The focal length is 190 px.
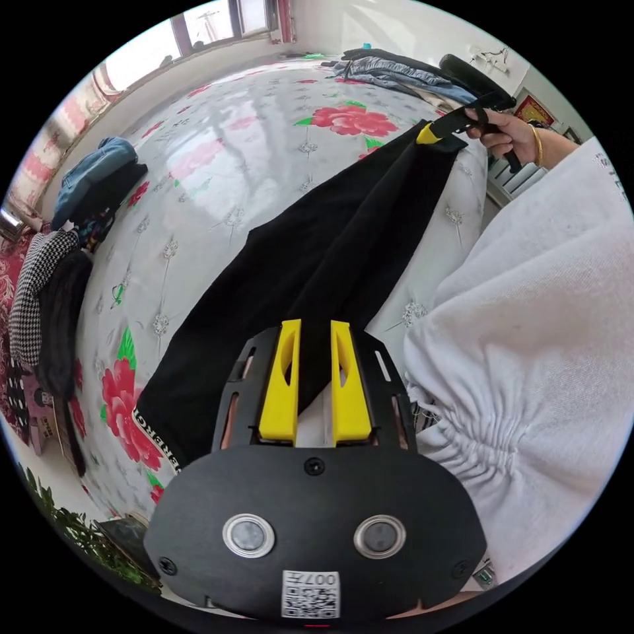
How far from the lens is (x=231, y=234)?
0.252 meters

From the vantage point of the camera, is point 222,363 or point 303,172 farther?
point 303,172

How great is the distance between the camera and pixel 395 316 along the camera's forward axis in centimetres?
22.5

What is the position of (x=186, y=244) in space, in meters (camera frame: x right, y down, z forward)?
(-0.226, -0.132, 0.253)

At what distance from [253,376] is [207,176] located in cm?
43.9

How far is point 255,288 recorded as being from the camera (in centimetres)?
23.0

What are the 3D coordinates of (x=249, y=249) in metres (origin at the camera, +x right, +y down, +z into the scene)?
(-0.093, -0.096, 0.227)

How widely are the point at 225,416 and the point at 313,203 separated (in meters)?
0.282

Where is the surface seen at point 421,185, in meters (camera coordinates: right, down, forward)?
(0.180, -0.239, 0.247)

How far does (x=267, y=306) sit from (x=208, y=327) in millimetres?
88

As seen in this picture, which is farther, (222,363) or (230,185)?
(230,185)

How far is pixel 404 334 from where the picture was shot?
0.725 ft

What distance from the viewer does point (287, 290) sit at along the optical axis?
0.228 metres

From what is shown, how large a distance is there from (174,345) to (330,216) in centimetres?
29.5

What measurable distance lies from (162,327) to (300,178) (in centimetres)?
33.7

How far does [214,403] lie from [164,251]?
27.7 cm

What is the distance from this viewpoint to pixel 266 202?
0.259m

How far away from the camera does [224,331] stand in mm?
224

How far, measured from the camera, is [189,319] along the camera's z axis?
0.221m

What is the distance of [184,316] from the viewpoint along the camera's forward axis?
0.772 ft

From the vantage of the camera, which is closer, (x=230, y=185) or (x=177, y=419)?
(x=177, y=419)
